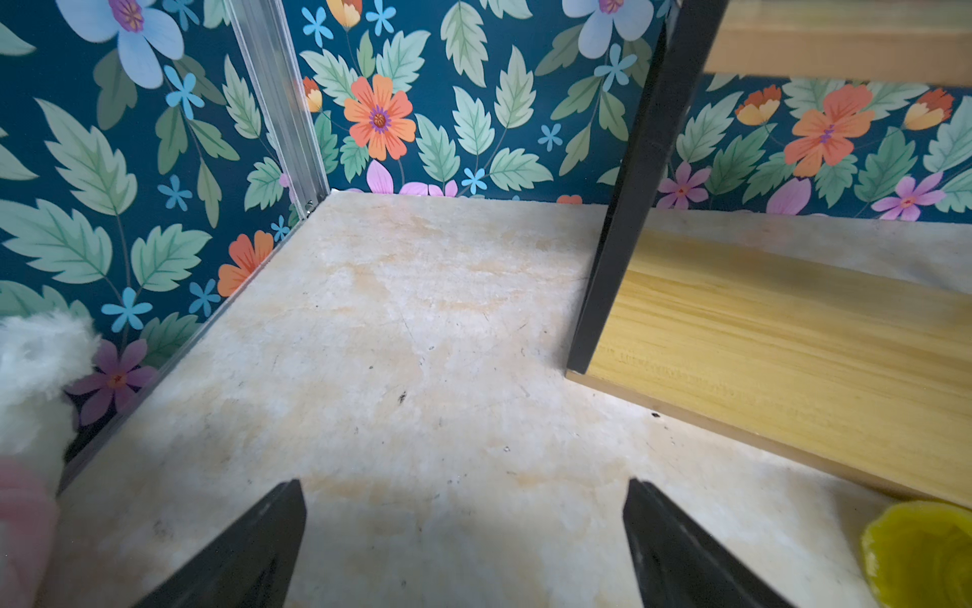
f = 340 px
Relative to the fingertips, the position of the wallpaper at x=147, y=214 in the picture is higher.
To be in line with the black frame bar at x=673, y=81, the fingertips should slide 0.063 metres right.
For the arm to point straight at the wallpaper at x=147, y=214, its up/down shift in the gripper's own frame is 0.026 metres up.
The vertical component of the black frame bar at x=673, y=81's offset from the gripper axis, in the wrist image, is 0.099 metres up.
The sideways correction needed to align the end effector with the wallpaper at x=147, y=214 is 0.267 metres left.
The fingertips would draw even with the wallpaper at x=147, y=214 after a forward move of 0.220 metres.
